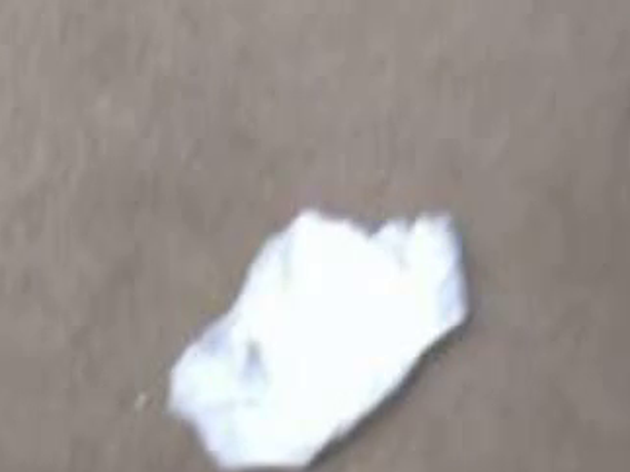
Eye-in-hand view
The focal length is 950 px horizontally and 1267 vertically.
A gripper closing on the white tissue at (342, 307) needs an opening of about 7.2 cm.
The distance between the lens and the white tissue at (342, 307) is 37.3 cm.
